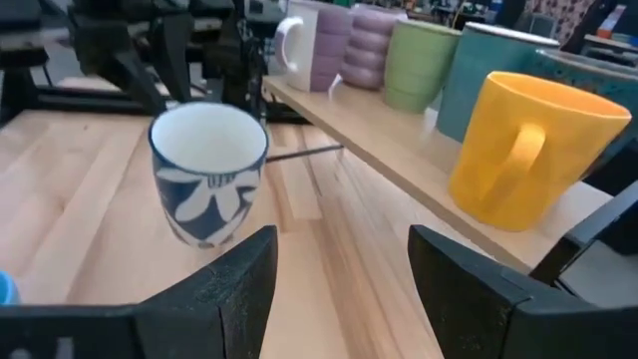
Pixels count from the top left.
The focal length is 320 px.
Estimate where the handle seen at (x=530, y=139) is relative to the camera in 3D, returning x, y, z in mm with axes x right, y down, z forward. (125, -25, 187)
